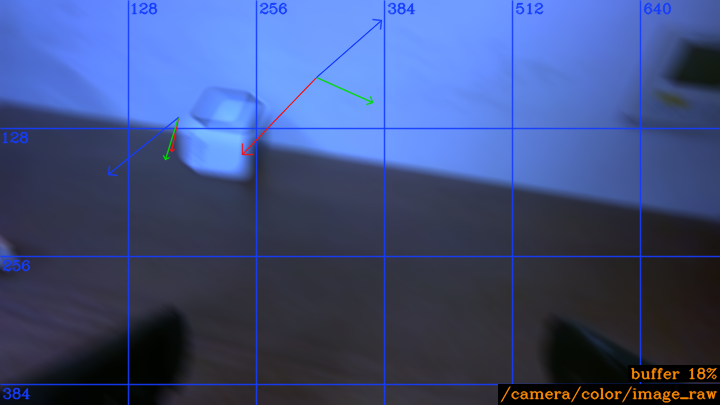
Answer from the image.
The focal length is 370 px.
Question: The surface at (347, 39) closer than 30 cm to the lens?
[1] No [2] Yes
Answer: [1] No

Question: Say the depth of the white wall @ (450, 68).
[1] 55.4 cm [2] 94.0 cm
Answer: [1] 55.4 cm

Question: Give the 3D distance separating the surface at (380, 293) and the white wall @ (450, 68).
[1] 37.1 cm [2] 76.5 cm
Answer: [1] 37.1 cm

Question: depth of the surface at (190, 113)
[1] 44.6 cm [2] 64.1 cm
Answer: [2] 64.1 cm

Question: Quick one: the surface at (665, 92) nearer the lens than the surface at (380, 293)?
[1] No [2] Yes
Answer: [1] No

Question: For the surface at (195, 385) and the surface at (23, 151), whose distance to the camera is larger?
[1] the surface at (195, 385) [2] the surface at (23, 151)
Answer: [2] the surface at (23, 151)

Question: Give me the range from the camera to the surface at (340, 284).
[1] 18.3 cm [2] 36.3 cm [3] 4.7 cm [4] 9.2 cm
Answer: [2] 36.3 cm

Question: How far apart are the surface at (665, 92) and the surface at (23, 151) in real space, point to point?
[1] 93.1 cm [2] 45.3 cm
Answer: [1] 93.1 cm

